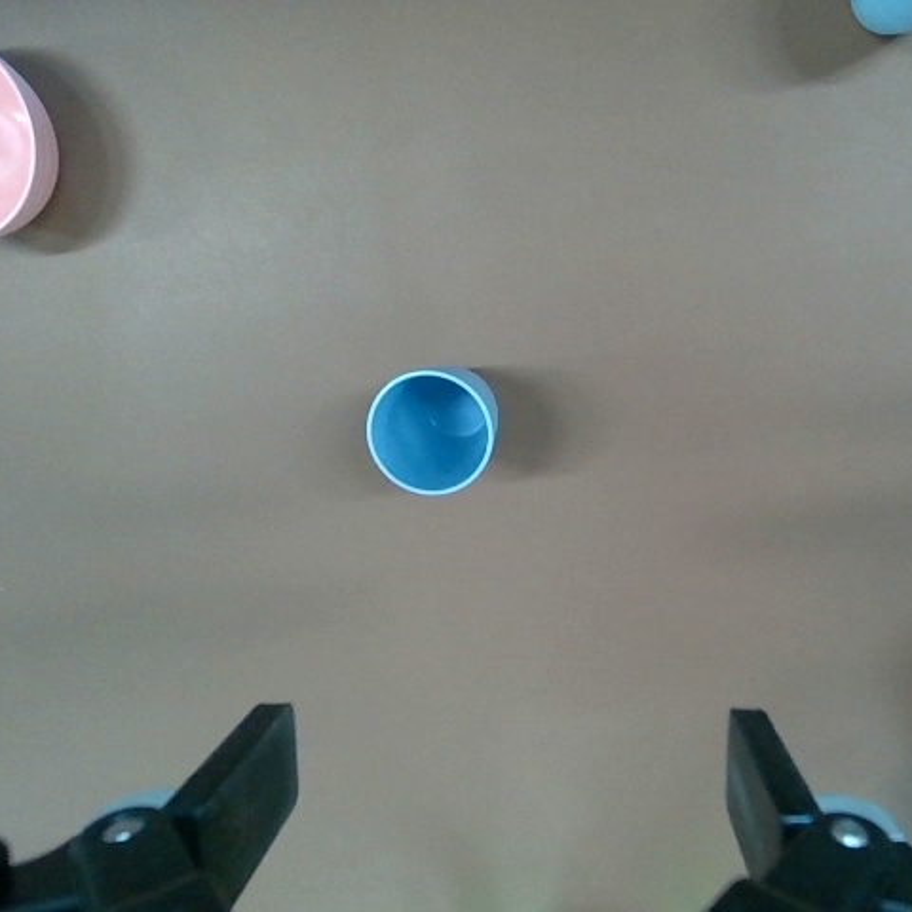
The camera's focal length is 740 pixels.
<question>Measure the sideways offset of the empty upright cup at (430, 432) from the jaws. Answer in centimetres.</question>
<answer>8.8 centimetres left</answer>
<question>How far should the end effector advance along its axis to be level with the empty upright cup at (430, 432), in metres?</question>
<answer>0.397 metres</answer>
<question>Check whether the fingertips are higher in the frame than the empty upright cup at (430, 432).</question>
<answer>no</answer>
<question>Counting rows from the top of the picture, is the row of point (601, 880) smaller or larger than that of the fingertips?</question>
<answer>larger</answer>
